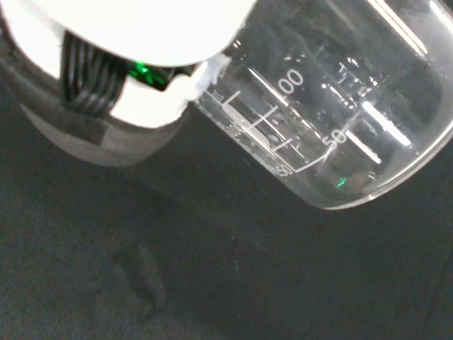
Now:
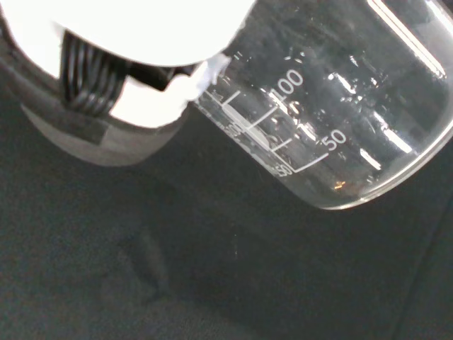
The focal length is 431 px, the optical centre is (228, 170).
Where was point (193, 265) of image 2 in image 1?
[192, 280]
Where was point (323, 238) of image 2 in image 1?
[331, 253]
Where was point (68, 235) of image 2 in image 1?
[62, 248]
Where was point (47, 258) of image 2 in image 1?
[40, 272]
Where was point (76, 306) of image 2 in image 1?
[69, 322]
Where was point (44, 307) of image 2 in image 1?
[37, 322]
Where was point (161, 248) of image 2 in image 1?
[158, 263]
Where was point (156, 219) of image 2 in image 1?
[153, 232]
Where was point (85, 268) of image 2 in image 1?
[79, 282]
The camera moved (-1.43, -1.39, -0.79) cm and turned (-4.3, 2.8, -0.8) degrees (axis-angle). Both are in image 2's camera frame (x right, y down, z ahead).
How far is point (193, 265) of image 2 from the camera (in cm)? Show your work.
In image 1: (192, 280)
Lens distortion: small
Without the rotation = (192, 280) rotated by (4.3, -2.8, 0.8) degrees = (170, 246)
Parallax in x = 170 - 193 = -23 px
Pixels from centre = 170 - 228 = -58 px
Depth = (focal length * move right - pixels from centre * move ahead) / parallax = (431 * (-1.43) - (-58) * (-0.79)) / (-23) = (-616.33 - 45.82) / (-23) = -662.15 / (-23) = 28.8 cm
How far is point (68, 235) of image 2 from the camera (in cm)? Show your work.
In image 1: (62, 248)
Lens distortion: small
Without the rotation = (62, 248) rotated by (4.3, -2.8, 0.8) degrees = (38, 214)
Parallax in x = 38 - 68 = -30 px
Pixels from centre = 38 - 228 = -190 px
Depth = (focal length * move right - pixels from centre * move ahead) / parallax = (431 * (-1.43) - (-190) * (-0.79)) / (-30) = (-616.33 - 150.1) / (-30) = -766.43 / (-30) = 25.5 cm
